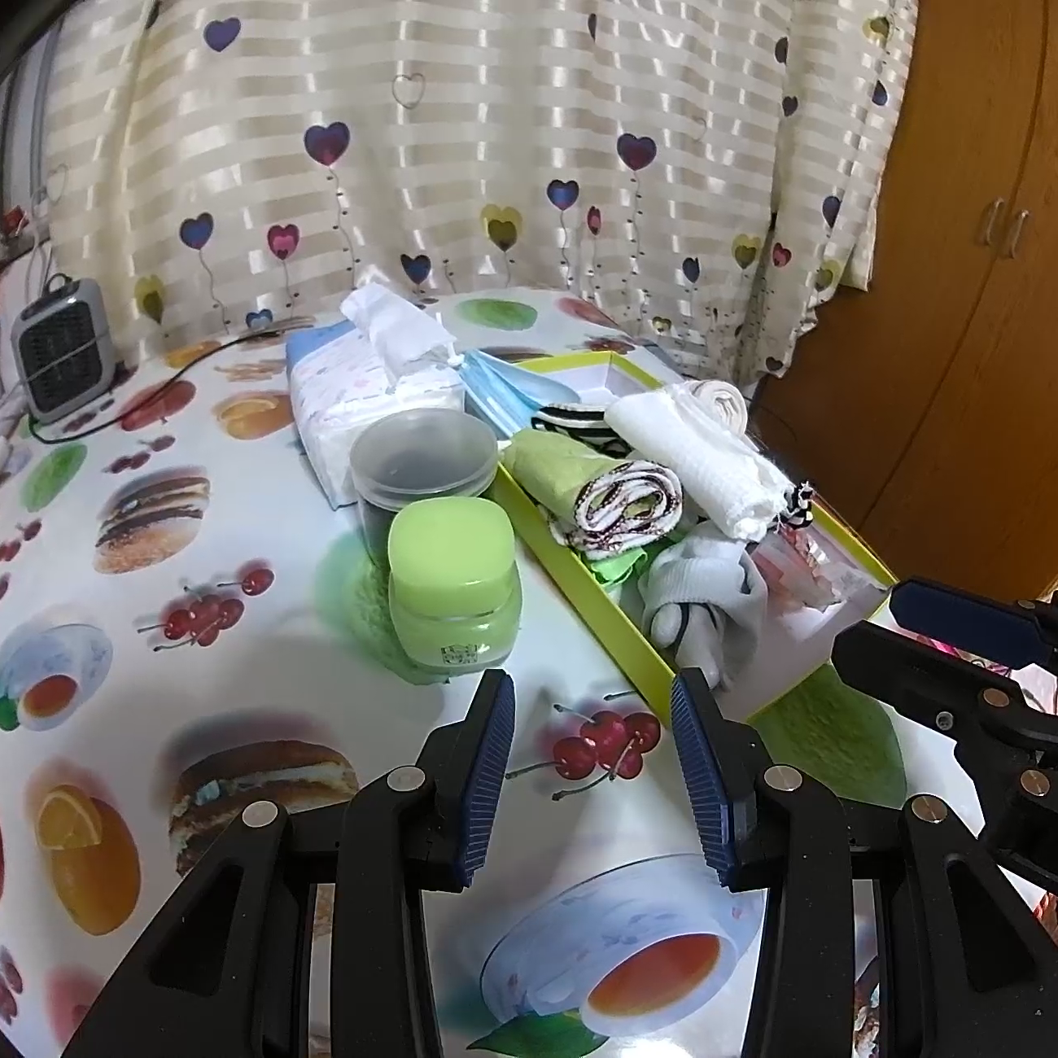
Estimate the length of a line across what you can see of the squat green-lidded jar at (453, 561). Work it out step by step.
Physical size ~ 7.2 cm
Edges: (453, 496), (455, 675)
Size in pixels = sqrt((455 - 453)**2 + (675 - 496)**2) = 179 px
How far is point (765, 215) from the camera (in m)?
0.746
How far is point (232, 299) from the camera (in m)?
0.452
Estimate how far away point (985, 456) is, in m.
0.677
